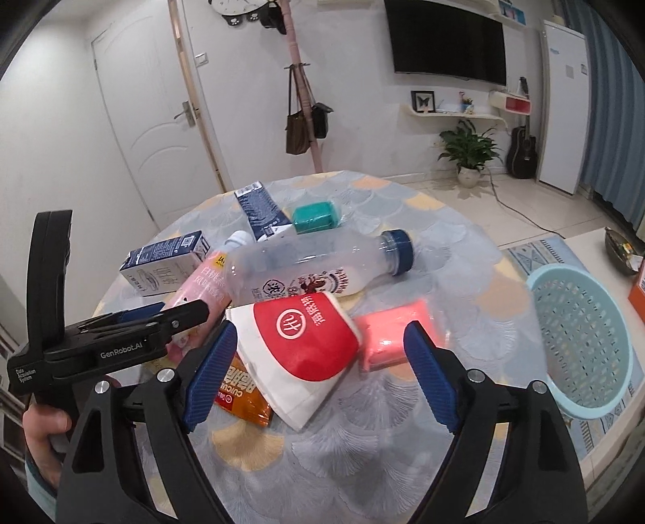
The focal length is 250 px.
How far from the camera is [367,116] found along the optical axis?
1.461 meters

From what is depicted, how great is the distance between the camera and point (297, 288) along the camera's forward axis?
0.625ft

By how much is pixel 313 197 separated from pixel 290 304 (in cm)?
22.7

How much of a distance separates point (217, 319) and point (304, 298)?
99 mm

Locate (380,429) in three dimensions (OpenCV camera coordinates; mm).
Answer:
(37, 108, 132)

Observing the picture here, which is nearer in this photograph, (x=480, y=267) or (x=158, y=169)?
(x=480, y=267)

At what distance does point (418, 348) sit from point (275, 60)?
1.691 metres

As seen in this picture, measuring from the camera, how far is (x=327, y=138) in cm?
154.1

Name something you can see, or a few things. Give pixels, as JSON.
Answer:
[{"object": "clear bottle", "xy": [318, 263]}]

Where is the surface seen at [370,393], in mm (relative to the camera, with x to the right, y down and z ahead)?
(33, 90, 152)

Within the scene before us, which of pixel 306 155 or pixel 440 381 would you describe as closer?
pixel 440 381

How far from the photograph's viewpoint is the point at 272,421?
147 millimetres

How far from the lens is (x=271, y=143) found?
1.512 metres

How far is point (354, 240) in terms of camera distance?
0.662ft

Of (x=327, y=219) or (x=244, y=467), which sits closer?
(x=244, y=467)

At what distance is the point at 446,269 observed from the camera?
0.215 meters

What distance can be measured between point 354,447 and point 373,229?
21.7 centimetres

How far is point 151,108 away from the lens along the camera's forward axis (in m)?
1.140
